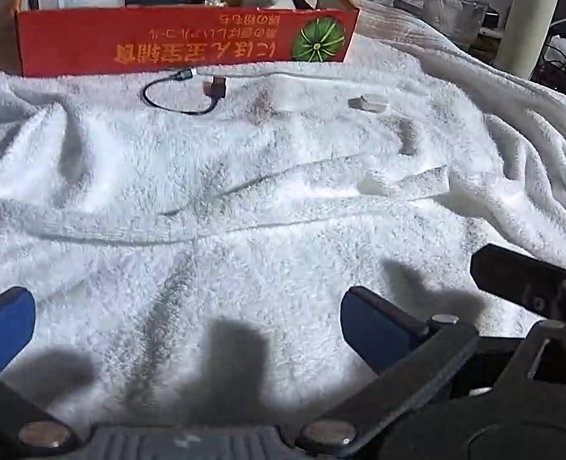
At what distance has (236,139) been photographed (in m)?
0.342

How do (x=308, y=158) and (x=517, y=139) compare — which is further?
(x=517, y=139)

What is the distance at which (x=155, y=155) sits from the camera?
1.049 ft

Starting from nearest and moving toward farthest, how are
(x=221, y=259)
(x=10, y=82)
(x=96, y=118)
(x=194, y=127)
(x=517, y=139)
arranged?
(x=221, y=259) → (x=96, y=118) → (x=194, y=127) → (x=10, y=82) → (x=517, y=139)

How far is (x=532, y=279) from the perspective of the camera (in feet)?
0.544

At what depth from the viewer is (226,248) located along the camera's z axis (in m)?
0.275

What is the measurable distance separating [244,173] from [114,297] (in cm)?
12.8

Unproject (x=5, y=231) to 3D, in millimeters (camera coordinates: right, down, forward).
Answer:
(-156, 4, 246)

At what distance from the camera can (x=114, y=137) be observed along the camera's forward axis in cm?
30.5

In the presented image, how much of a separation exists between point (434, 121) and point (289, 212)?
9.34 inches

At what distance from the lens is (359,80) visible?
1.579 ft

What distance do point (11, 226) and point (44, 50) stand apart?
0.653ft

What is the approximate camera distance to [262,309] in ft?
0.823

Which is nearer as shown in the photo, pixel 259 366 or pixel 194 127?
pixel 259 366

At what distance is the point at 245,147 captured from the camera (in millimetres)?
343

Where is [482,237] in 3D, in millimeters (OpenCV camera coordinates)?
(144, 8, 332)

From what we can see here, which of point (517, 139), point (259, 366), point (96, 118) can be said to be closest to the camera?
point (259, 366)

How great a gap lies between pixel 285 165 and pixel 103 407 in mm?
203

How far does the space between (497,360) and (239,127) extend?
0.283 meters

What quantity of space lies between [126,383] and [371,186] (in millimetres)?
202

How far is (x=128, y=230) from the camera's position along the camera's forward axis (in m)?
0.266

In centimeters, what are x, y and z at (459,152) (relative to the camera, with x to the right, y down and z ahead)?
(15.4, -6.2, 40.0)

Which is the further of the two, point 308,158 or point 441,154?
point 441,154
